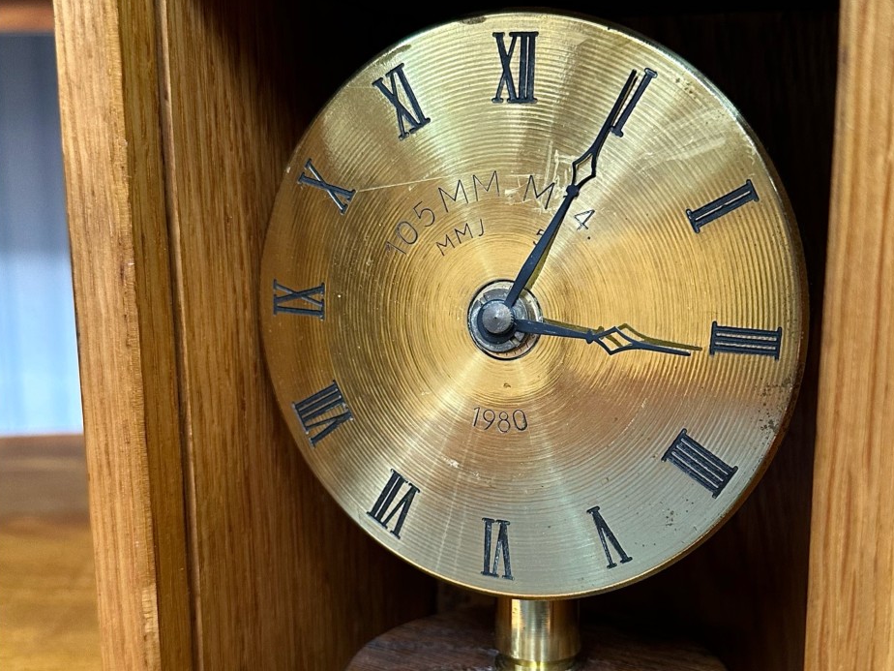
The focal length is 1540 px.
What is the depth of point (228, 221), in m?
0.327
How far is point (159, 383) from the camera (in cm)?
30.9
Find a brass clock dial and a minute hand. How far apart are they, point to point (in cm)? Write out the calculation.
Brass clock dial: pixel (532, 302), depth ≈ 30.0 cm
Minute hand: pixel (567, 198), depth ≈ 29.3 cm
Difference in the image plane ≈ 2.0 cm
Depth difference = 30.0 - 29.3 = 0.7 cm
Distance = √(difference in the image plane² + depth difference²) = √(2.0² + 0.7²) = 2.1 cm
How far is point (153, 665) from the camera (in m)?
0.313
